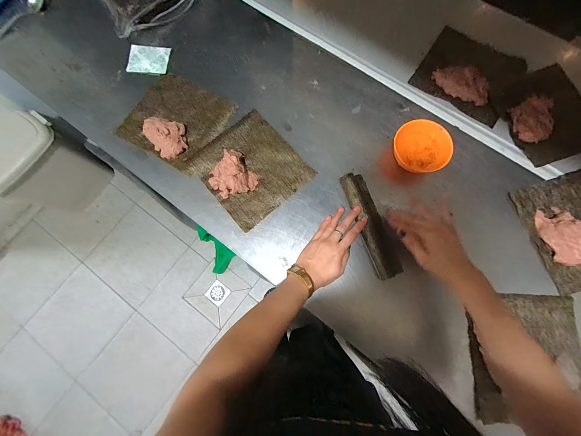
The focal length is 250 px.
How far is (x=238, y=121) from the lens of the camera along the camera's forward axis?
0.528m

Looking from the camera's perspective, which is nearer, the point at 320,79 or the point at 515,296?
the point at 515,296

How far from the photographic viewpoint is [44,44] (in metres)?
0.560

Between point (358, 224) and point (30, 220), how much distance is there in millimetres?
1674

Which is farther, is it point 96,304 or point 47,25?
point 96,304

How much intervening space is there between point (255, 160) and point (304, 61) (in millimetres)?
259

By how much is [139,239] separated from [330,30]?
128.0 centimetres

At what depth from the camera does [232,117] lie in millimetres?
532

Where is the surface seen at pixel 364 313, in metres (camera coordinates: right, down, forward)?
(0.132, 0.170, 0.443)

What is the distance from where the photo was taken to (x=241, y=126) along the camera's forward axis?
1.724ft

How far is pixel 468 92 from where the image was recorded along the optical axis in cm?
52.9

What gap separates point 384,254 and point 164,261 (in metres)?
1.175

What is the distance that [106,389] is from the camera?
3.918 ft

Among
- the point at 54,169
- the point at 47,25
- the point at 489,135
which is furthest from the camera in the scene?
the point at 54,169

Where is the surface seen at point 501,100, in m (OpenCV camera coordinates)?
(0.445, -0.249, 0.525)

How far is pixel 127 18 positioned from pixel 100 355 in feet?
4.501

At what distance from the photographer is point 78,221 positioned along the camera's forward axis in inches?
50.65

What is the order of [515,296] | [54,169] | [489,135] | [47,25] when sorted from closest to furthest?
[515,296]
[489,135]
[47,25]
[54,169]

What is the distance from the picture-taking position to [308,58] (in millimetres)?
560

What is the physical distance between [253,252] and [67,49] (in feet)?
2.096

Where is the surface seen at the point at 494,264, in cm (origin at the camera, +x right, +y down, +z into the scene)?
(37.9, 8.7, 46.3)

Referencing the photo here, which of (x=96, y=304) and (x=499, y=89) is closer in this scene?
(x=499, y=89)

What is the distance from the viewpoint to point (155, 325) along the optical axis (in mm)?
1201
